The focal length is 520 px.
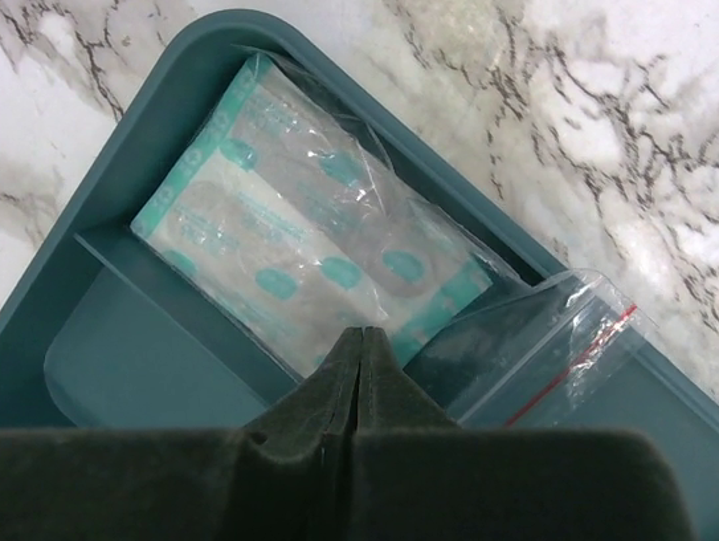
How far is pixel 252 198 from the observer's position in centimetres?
14.8

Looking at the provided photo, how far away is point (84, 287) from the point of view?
0.169 m

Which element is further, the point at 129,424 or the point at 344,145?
the point at 129,424

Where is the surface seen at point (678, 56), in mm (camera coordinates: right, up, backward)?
(80, 54, -125)

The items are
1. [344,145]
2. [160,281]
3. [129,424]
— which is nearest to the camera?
[344,145]

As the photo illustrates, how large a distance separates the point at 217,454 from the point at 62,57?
0.168 metres

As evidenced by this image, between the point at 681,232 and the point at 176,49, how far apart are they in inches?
5.36

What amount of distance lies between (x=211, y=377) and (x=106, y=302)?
42 millimetres

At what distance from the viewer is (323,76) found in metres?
0.118

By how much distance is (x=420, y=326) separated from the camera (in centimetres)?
14.4

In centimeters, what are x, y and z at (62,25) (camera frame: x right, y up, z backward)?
(-8.9, 7.3, -15.8)

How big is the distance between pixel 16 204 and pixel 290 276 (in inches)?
3.89

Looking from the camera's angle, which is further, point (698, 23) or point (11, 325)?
point (11, 325)

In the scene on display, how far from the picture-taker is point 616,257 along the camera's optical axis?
5.45 inches

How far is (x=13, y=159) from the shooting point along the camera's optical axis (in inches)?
6.74

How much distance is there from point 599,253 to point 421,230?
5.0cm

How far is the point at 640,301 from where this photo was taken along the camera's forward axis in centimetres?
13.9

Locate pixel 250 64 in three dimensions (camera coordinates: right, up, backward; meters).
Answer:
(-0.029, 0.054, -0.138)

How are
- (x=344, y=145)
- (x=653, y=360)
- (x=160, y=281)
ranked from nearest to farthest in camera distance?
(x=653, y=360), (x=344, y=145), (x=160, y=281)

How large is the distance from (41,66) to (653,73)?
176 mm

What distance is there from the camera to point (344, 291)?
14.6cm

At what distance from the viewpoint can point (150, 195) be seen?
0.157m

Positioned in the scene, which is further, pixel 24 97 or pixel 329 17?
pixel 24 97
